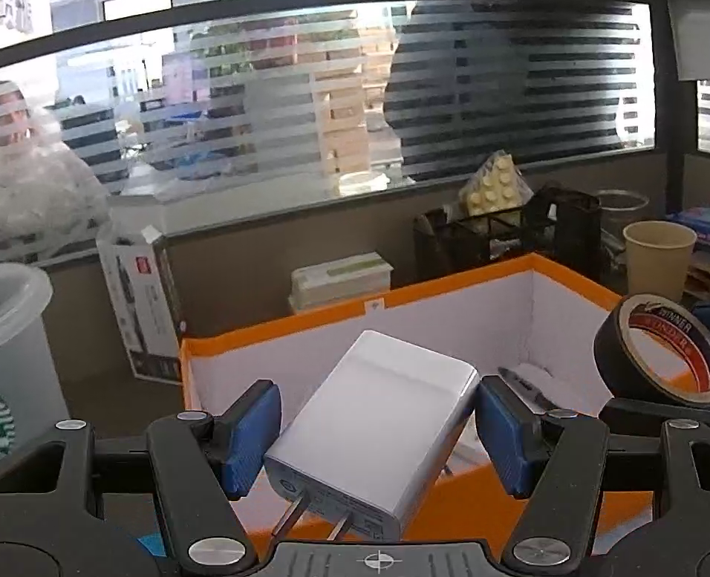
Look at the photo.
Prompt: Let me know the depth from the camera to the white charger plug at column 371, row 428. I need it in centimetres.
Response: 13.4

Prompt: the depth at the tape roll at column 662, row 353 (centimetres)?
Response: 20.4

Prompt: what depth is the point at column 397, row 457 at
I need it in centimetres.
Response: 12.7

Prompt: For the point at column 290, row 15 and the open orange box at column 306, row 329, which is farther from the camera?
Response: point at column 290, row 15

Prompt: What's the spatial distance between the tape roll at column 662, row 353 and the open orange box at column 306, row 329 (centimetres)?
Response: 25.2

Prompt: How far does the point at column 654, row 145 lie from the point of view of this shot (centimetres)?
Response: 67.5

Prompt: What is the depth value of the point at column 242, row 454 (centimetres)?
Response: 10.9

